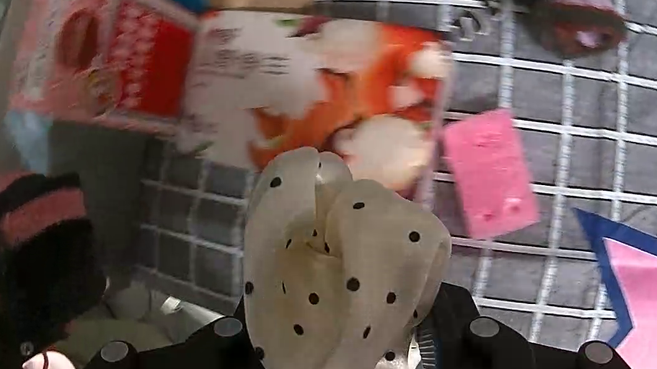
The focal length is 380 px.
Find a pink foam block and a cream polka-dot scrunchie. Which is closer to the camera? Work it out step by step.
Pink foam block: pixel (485, 156), depth: about 20.8 cm
Cream polka-dot scrunchie: pixel (344, 263), depth: about 7.6 cm
Comparison: 7.6 < 20.8
Closer: cream polka-dot scrunchie
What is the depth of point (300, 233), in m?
0.082
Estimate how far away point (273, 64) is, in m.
0.195
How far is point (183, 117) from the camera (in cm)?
21.3
